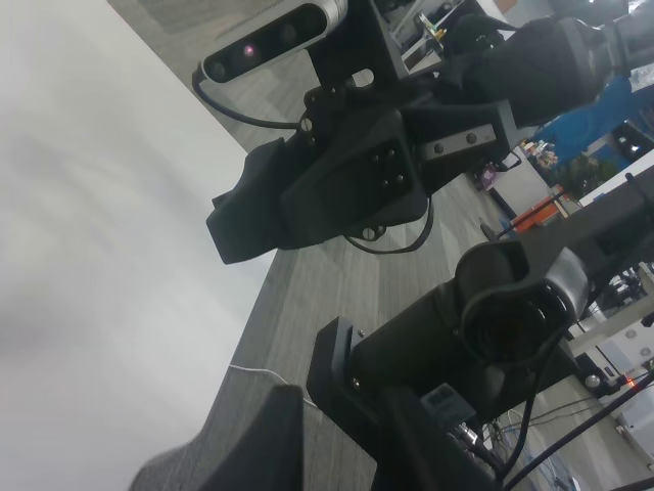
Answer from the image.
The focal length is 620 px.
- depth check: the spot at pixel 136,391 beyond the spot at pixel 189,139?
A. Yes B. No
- B
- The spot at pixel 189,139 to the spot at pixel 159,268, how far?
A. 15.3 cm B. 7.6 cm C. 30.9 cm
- A
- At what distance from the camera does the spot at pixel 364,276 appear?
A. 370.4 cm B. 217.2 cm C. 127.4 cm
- B
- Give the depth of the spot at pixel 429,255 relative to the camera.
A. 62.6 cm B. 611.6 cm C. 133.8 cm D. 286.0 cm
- D
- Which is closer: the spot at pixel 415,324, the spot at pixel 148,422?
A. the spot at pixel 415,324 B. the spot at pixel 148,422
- B
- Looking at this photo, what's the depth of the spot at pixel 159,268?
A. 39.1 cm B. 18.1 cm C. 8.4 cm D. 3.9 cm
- A
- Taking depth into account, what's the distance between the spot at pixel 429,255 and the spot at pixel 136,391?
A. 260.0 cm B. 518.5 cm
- A
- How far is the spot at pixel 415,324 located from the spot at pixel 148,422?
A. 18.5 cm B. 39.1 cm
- A
